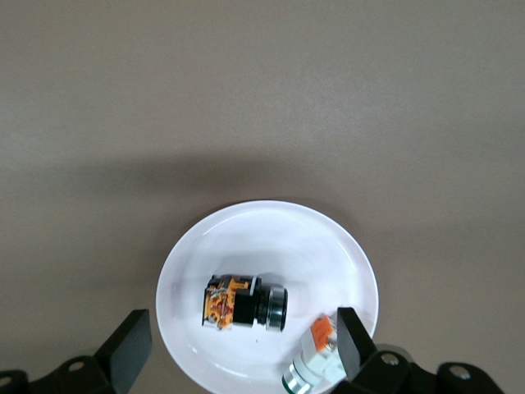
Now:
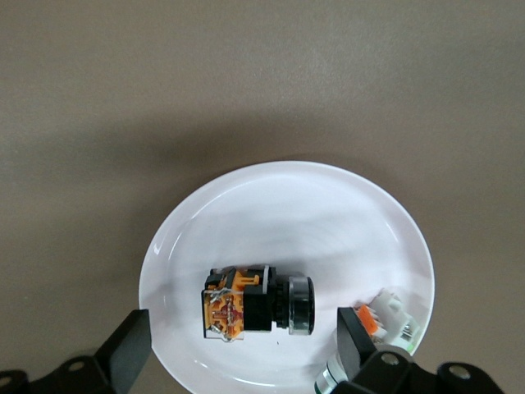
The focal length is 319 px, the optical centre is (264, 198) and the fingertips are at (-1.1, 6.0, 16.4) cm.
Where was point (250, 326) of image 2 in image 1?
[237, 319]
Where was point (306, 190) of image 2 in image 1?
[290, 223]
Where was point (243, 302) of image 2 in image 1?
[234, 300]
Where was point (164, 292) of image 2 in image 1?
[175, 289]
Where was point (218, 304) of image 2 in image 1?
[216, 300]
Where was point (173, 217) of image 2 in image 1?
[190, 233]
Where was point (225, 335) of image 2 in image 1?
[218, 325]
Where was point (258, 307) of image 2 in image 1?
[245, 306]
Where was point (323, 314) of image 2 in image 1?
[294, 322]
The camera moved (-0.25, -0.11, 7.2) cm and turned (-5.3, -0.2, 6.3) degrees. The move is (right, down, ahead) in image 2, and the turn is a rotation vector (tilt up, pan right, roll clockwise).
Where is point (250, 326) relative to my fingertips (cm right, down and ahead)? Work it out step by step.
Match in image 1: (237, 319)
Lens distortion: small
Without the rotation = (237, 319) rotated by (5.3, 0.2, -6.3) degrees = (250, 288)
Disparity in y = 288 - 326 = -38 px
Pixels from centre = 288 - 198 = 90 px
Depth = (focal length * move down - pixels from centre * move ahead) / disparity = (319 * (-0.11) - 90 * 7.2) / (-38) = (-35.09 - 648) / (-38) = -683.09 / (-38) = 18.0 cm
Right of the camera = (x - centre x) * depth / focal length = (250 - 264) * 18.0 / 319 = -0.8 cm
Down from the camera = (y - centre y) * depth / focal length = (326 - 198) * 18.0 / 319 = 7.2 cm
Offset = (right, down, depth) - fingertips = (-0.8, 7.2, 18.0) - (-1.1, 6.0, 16.4) = (0.3, 1.2, 1.6) cm
If I closed now, would that point be between the fingertips? maybe
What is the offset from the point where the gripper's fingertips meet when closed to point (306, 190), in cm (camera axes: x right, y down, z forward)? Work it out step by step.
Match in image 1: (290, 223)
Lens distortion: small
Without the rotation = (290, 223) rotated by (5.3, 0.2, -6.3) degrees = (292, 190)
Disparity in x = 292 - 306 = -14 px
Pixels from centre = 292 - 264 = 28 px
Depth = (focal length * move right - pixels from centre * move ahead) / disparity = (319 * (-0.25) - 28 * 7.2) / (-14) = (-79.75 - 201.6) / (-14) = -281.35 / (-14) = 20.1 cm
Right of the camera = (x - centre x) * depth / focal length = (306 - 264) * 20.1 / 319 = 2.6 cm
Down from the camera = (y - centre y) * depth / focal length = (190 - 198) * 20.1 / 319 = -0.5 cm
Offset = (right, down, depth) - fingertips = (2.6, -0.5, 20.1) - (-1.1, 6.0, 16.4) = (3.7, -6.5, 3.7) cm
If I closed now, would that point be between the fingertips? no
